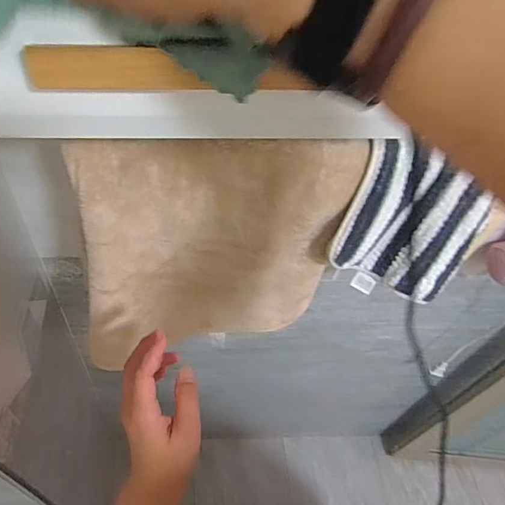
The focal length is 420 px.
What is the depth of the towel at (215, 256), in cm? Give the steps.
Edges: (63, 157), (369, 157)
Physical size ≈ 36.9 cm
Size in pixels = 369 - 63 = 306 px
Distance from the camera = focal length · physical size / size in pixels = 420 · 36.9 / 306 = 50.6 cm
